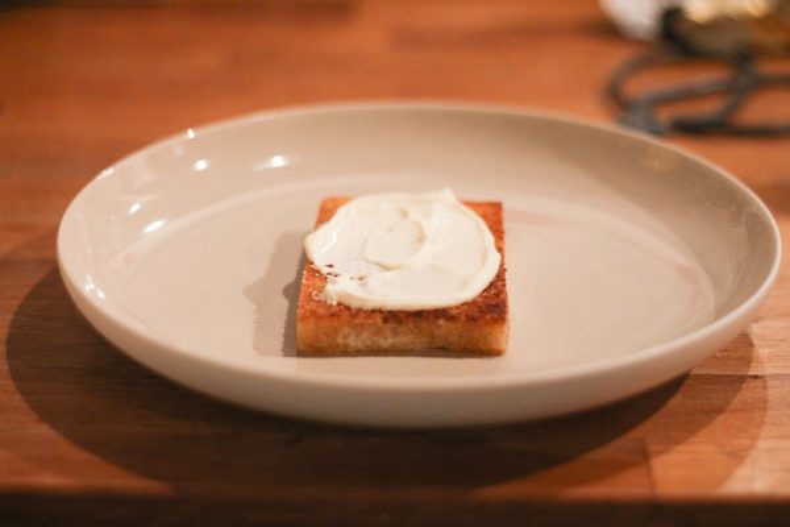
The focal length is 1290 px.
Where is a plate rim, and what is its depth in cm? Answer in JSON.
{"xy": [420, 385], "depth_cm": 34.9}
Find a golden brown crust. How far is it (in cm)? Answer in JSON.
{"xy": [404, 326], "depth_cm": 40.2}
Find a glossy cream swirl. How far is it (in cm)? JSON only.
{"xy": [404, 252], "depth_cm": 43.8}
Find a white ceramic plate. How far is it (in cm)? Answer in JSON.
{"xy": [569, 257], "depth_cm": 46.1}
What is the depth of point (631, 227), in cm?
48.4
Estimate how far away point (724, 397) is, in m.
0.40
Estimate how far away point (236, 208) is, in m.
0.50
